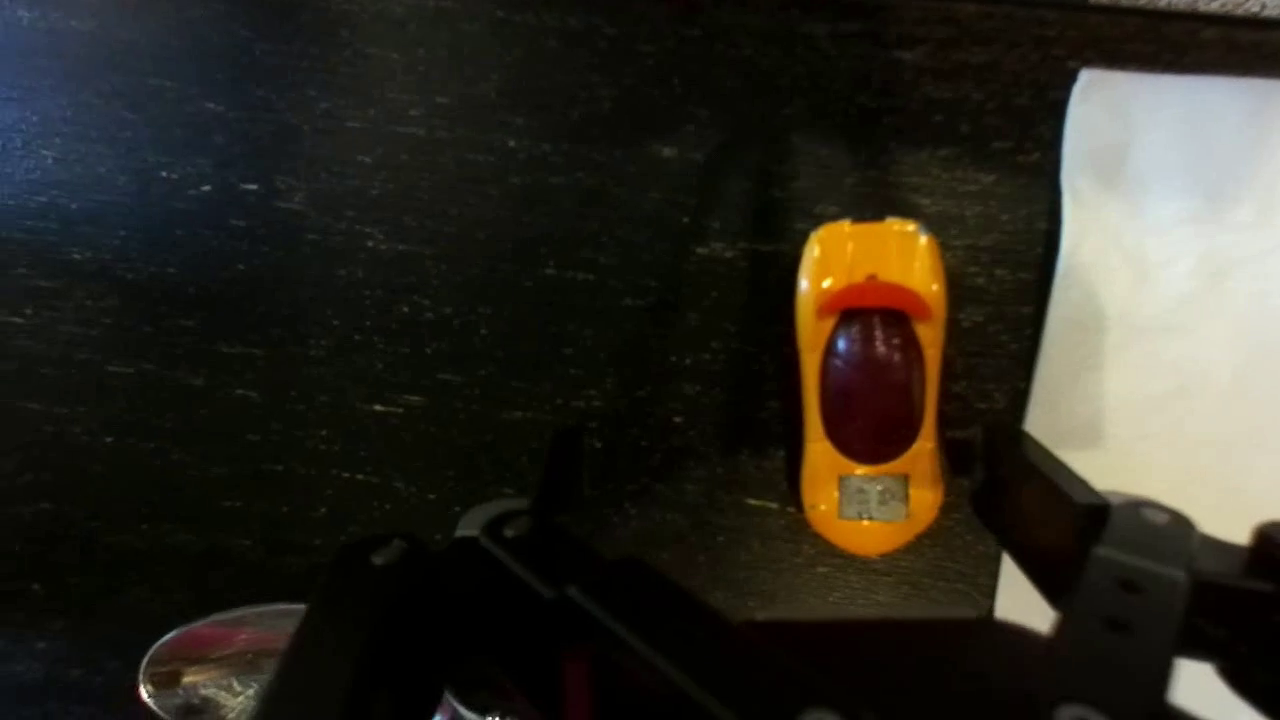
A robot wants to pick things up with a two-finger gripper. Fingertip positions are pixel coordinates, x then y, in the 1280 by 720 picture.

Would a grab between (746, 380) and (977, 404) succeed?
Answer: Yes

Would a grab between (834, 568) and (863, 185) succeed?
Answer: Yes

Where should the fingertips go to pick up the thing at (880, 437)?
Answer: [[743, 384], [982, 383]]

